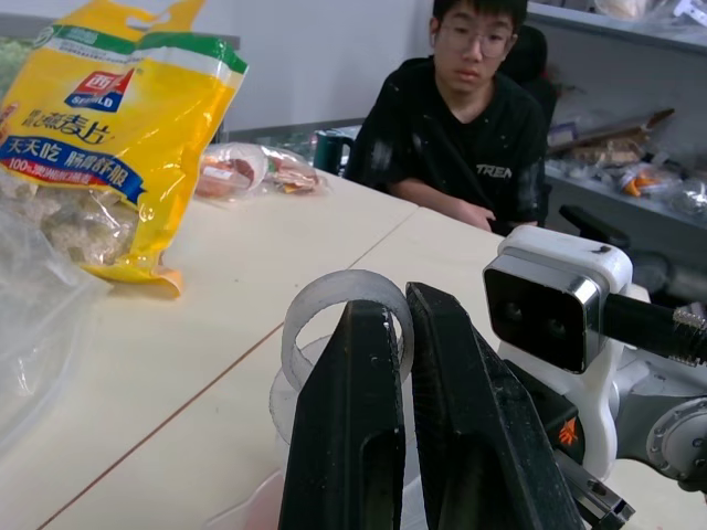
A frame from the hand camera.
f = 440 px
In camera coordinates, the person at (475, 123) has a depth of 0.972 m.
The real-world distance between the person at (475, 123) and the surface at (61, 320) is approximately 0.889 m.
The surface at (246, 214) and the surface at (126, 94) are 0.220 m apart.
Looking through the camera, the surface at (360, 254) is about 0.573 m away.
